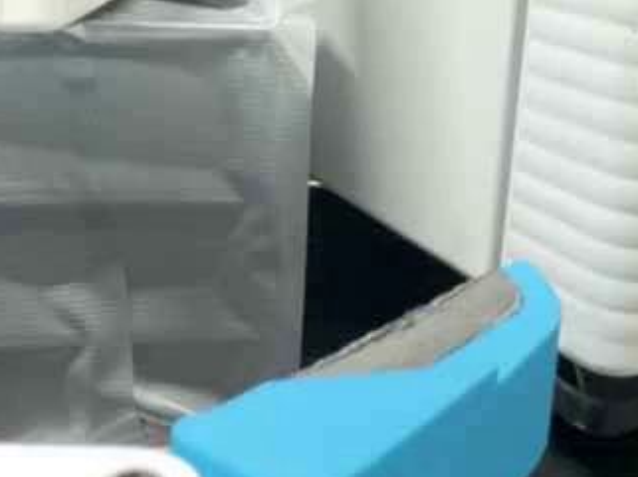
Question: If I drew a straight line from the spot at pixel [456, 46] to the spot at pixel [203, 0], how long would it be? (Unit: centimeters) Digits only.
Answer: 6.1

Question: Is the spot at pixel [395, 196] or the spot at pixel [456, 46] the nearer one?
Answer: spot at pixel [456, 46]

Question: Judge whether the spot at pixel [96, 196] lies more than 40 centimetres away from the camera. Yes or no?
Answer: no

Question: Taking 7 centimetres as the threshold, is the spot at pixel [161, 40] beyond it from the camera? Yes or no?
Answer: yes

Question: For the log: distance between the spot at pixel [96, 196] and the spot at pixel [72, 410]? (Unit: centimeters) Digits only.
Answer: 5.7

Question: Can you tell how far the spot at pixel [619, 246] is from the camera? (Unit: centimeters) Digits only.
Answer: 17.5

